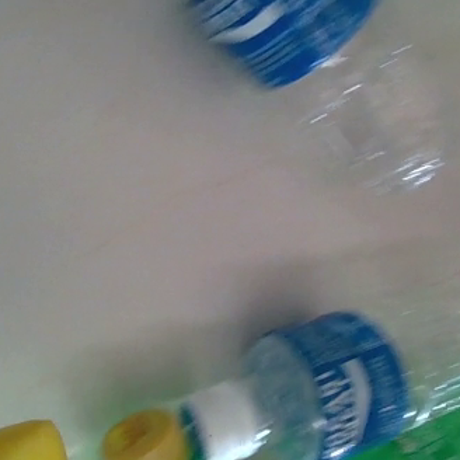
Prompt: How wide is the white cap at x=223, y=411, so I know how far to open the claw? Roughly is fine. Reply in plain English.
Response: Around 1in, I'd say.

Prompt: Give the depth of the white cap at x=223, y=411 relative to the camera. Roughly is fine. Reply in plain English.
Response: Roughly 8in.

